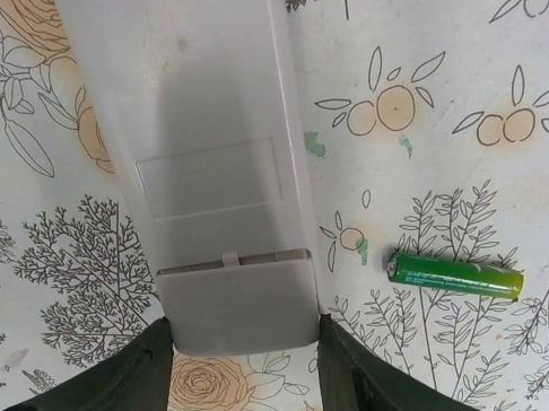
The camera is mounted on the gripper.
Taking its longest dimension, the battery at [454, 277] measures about 0.044 m.
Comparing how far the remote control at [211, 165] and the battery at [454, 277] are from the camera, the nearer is the remote control.
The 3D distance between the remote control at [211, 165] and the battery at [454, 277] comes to 0.086 m.
